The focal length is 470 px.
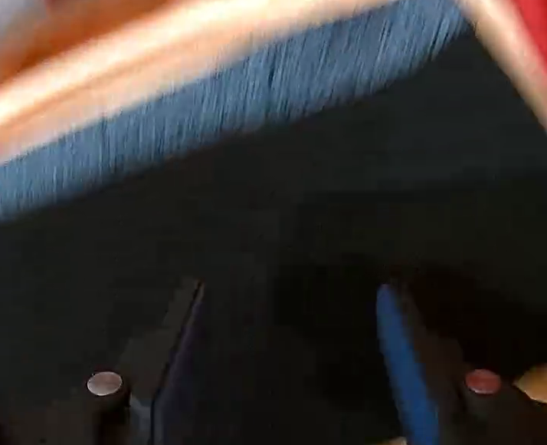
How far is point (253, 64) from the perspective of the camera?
0.220m

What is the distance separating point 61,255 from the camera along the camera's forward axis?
0.221 metres

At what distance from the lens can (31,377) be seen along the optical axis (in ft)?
0.677

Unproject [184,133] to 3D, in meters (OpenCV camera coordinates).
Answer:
(-0.043, -0.042, 0.222)

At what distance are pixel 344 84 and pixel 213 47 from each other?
68 millimetres

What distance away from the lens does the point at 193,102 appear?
22.3 cm

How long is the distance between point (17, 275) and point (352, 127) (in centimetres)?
18.6

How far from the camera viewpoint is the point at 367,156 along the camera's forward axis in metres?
0.206

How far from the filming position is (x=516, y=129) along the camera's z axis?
0.634ft

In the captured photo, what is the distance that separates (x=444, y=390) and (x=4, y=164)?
0.249m

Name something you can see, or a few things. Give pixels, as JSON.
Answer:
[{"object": "blue-grey band", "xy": [151, 118]}]

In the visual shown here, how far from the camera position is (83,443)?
68 mm

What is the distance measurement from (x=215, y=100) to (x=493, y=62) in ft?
0.449

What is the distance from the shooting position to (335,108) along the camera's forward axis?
212 millimetres

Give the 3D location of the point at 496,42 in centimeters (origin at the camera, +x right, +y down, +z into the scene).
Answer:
(10.9, -8.6, 20.1)
